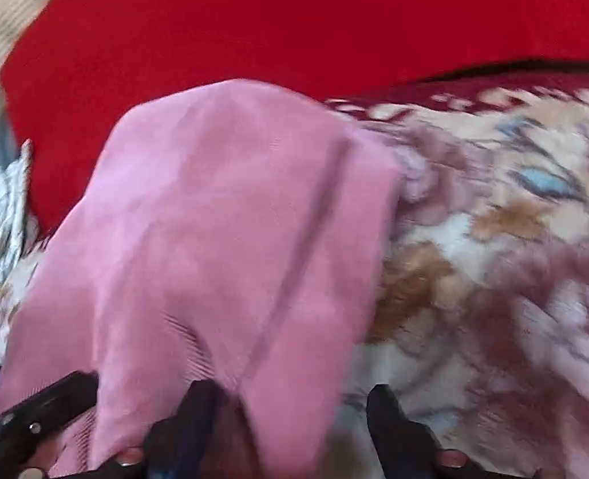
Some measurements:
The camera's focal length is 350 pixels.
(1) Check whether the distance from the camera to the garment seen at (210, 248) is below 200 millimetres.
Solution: Yes.
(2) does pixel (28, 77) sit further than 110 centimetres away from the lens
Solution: No.
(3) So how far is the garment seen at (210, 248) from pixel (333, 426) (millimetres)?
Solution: That's roughly 97 millimetres.
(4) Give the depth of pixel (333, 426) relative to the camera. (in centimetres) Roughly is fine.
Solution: Approximately 14 centimetres.
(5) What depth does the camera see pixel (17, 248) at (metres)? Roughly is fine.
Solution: 0.63 metres.
